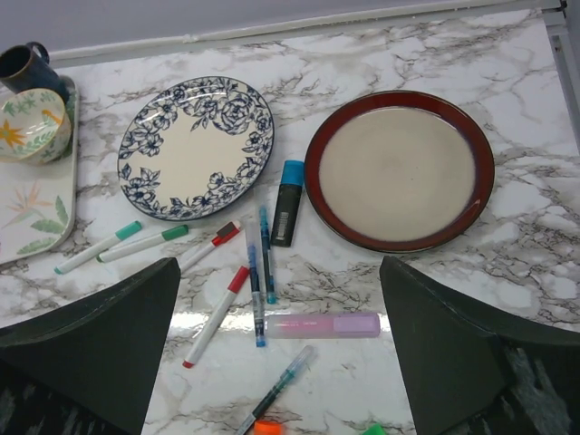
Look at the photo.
please estimate depth for the spot at (4, 295)
Give it in inches. -> Roughly 18.2 inches.
please estimate depth for the spot at (562, 271)
Give it in inches. -> Roughly 13.6 inches.
please estimate depth for the spot at (356, 200)
Give it in inches. -> Roughly 15.9 inches.
